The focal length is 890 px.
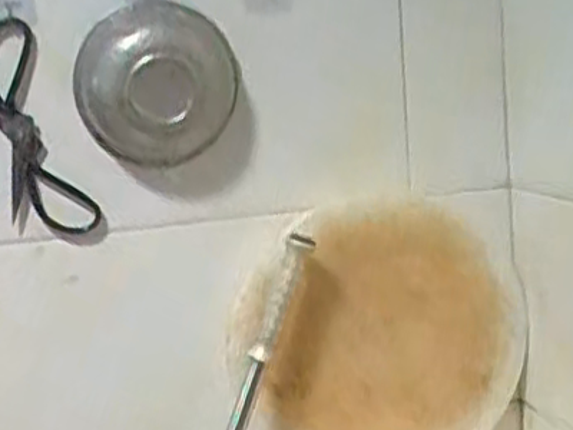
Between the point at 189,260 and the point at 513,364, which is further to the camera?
the point at 513,364

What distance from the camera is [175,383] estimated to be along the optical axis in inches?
43.24

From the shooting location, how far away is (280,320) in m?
1.011

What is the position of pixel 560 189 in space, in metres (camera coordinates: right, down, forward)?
(0.337, -0.031, 1.079)

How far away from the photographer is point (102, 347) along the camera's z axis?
1111 millimetres

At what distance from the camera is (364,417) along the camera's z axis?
1128mm

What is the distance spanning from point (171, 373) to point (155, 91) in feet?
1.189

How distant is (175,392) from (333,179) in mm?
330

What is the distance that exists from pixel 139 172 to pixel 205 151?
104mm

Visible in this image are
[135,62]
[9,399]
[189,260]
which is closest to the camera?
[135,62]

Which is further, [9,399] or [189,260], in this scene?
[9,399]

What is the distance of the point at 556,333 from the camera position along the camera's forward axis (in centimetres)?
118.0

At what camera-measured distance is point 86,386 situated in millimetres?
1130

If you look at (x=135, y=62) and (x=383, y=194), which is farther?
(x=383, y=194)

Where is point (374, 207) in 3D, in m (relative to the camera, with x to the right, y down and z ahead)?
(0.109, -0.010, 1.097)

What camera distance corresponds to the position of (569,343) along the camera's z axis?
1.172m

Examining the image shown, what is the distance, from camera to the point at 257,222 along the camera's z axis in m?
1.029

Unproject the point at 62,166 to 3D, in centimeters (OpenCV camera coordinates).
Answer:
(-24.3, -5.2, 97.3)

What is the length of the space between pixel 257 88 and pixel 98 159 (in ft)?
0.723

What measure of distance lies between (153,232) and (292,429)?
12.34 inches

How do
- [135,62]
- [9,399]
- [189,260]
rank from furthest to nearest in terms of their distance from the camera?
1. [9,399]
2. [189,260]
3. [135,62]

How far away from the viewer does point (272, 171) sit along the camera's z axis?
116.0 centimetres

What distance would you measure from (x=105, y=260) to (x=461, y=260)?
0.421 metres
